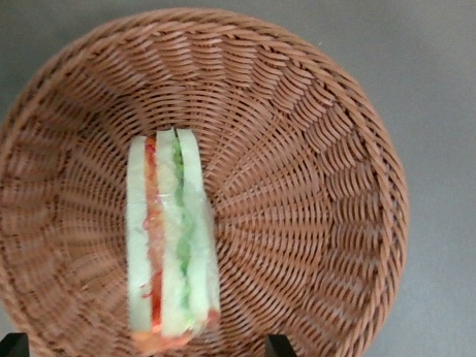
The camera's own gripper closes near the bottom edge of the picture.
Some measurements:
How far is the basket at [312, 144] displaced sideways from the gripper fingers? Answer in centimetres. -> right 10.9
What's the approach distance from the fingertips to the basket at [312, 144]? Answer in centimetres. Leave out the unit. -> 14.1
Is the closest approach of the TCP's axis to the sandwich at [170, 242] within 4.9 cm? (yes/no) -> Yes
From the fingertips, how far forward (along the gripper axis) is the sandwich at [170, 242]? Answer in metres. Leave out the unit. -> 0.086
